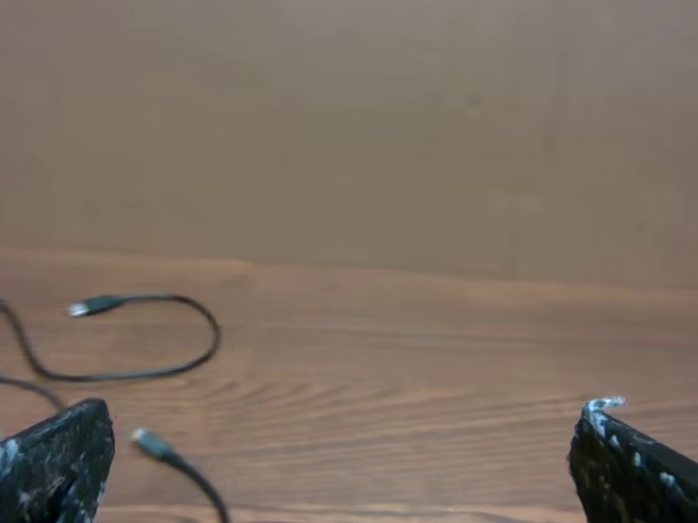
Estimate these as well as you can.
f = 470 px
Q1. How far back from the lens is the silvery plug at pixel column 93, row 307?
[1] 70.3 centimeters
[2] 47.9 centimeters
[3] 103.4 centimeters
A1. 2

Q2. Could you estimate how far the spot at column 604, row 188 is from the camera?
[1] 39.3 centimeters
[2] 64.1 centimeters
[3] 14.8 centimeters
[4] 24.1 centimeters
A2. 2

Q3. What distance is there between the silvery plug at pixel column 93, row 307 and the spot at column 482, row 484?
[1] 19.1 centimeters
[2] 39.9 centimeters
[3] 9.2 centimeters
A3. 2

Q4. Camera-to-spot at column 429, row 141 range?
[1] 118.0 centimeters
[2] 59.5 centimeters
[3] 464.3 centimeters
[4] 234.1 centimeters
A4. 2

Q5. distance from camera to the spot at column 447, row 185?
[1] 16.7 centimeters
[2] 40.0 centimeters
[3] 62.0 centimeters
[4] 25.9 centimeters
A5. 3

